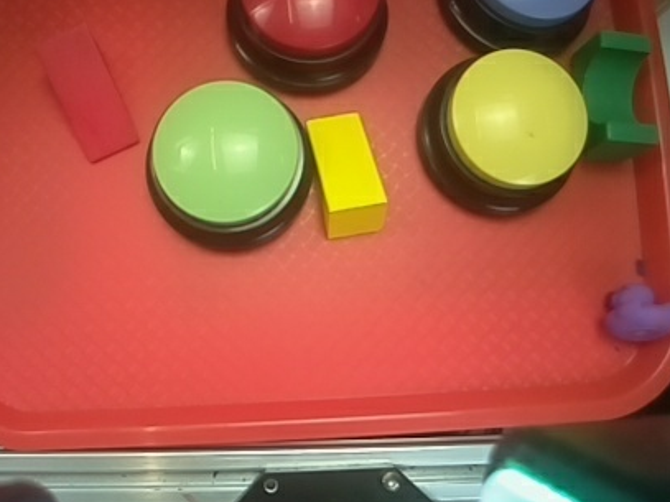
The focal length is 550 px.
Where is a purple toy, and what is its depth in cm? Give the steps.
Location: (634, 318)
Edge pixels: (640, 283), (640, 341)
Span in the image = 341 - 283 = 58 px
Real span ≈ 3.1 cm
Depth = focal length * real span / span in the image = 550 * 3.1 / 58 = 29.4 cm
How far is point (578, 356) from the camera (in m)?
0.295
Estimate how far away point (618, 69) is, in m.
0.284
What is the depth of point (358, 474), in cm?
27.0
